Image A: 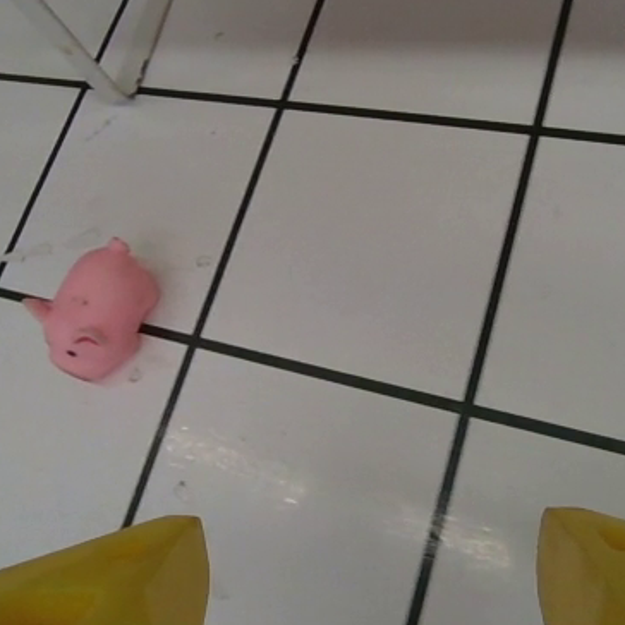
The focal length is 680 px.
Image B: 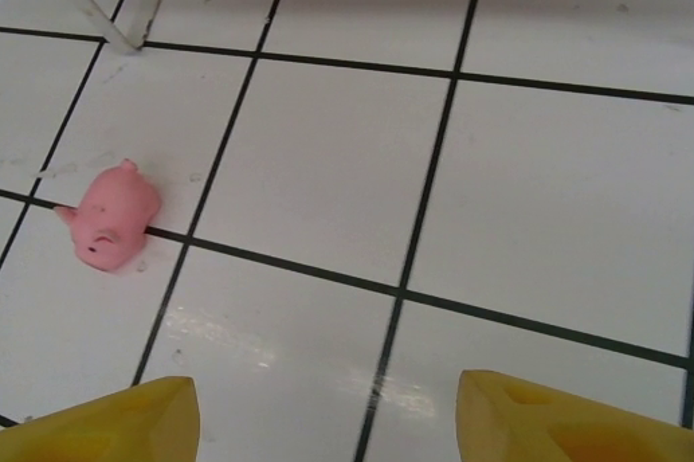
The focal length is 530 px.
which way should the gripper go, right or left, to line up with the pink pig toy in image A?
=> left
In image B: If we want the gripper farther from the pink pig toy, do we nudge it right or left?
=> right
